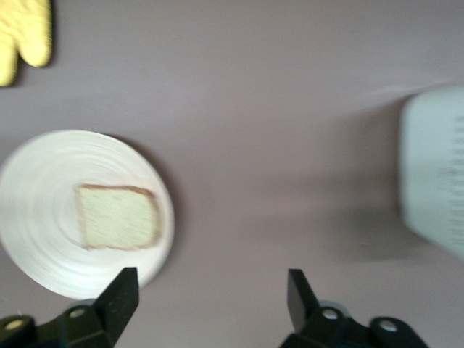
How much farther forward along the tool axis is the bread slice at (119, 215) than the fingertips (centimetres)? 31.8 centimetres
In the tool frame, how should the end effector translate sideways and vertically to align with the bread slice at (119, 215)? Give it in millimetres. left: 183 millimetres and down: 47 millimetres
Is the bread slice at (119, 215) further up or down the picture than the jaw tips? up
